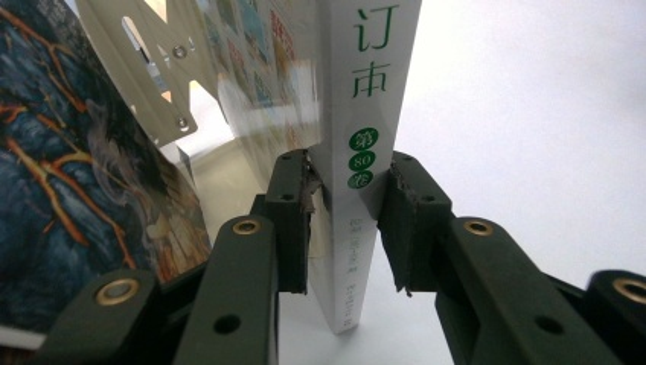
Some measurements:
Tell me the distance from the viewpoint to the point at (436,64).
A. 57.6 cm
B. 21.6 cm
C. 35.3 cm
C
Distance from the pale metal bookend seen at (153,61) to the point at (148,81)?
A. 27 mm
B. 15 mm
B
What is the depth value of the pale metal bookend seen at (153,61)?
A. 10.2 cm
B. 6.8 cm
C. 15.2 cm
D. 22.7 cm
D
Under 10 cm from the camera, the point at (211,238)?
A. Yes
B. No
B
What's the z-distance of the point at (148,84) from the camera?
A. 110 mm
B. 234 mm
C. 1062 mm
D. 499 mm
B
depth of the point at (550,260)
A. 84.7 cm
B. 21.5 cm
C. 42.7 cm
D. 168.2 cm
B
